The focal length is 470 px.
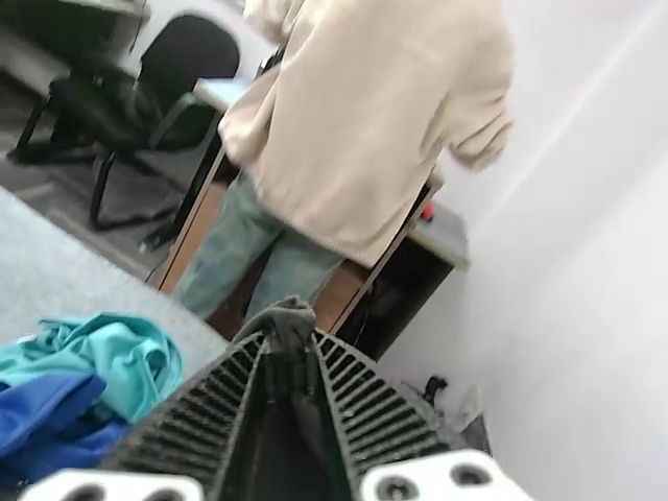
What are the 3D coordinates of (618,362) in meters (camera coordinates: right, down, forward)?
(0.740, 0.293, 1.189)

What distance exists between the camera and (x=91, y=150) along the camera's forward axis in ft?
7.302

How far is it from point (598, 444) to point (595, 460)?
0.041 metres

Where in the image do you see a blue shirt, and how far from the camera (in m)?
(42, 411), 0.381 m

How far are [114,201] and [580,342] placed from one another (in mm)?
1950

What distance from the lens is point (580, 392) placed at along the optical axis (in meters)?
1.243

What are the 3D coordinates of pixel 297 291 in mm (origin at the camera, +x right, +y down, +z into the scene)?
(-58, 109, 1119)

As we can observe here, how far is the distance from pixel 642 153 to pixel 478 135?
3.103 feet

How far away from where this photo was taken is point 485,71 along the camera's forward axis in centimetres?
87.8

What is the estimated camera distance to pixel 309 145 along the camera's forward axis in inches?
37.76

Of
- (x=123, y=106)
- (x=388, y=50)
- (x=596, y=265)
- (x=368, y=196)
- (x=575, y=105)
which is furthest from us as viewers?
(x=123, y=106)

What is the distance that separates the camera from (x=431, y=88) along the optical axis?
886mm

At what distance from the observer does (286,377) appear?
11.7cm

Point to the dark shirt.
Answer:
(281, 316)

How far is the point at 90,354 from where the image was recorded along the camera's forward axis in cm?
46.1

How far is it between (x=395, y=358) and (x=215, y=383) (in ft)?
6.357

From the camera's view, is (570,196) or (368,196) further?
(570,196)

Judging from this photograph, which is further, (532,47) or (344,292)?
(532,47)

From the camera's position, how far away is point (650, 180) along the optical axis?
4.830 ft
